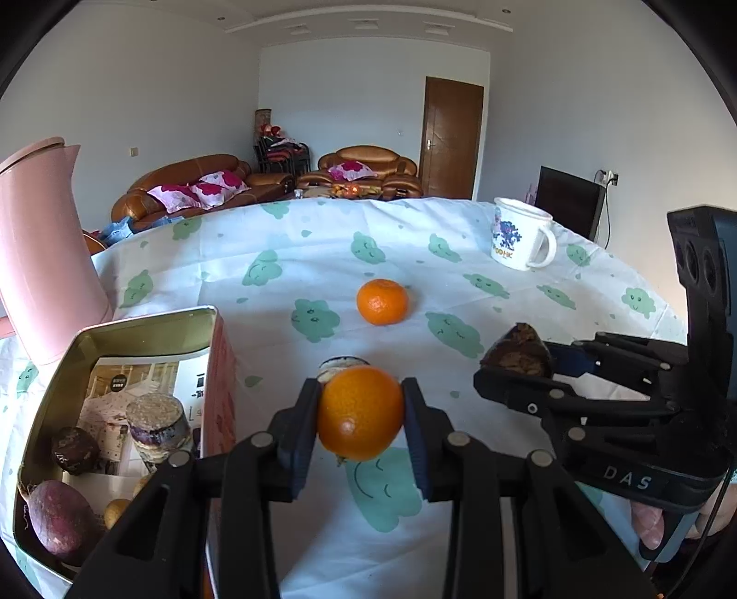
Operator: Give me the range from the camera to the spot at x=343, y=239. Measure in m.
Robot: That's 0.389 metres.
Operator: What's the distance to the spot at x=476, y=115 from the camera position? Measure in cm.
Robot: About 318.1 centimetres.
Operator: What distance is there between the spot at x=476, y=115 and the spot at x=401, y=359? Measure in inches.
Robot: That's roughly 179.5 inches.
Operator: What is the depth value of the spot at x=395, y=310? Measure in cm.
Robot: Around 24.5 centimetres.
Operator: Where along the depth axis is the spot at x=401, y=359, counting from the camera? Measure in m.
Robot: The spot at x=401, y=359 sits about 0.221 metres away.
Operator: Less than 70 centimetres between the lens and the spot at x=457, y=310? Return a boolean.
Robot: true
